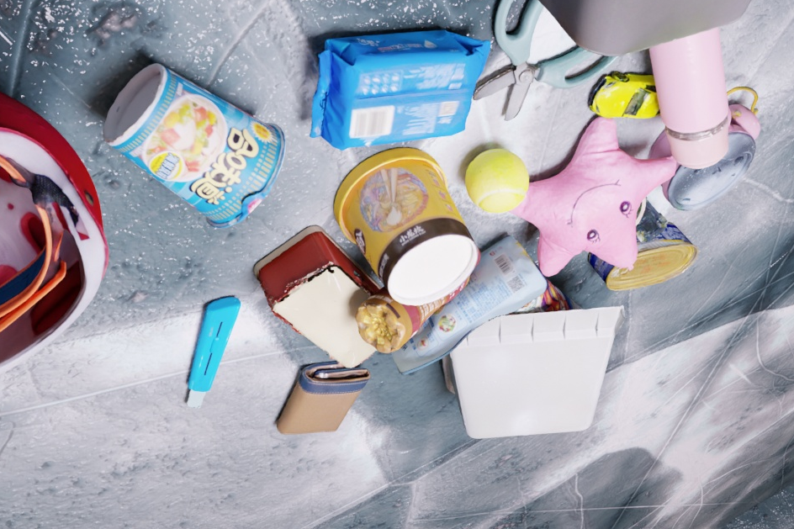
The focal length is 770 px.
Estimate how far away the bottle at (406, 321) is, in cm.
81.2
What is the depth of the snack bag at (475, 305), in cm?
87.2
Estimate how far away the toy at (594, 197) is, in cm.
86.4
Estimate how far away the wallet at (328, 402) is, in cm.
96.4
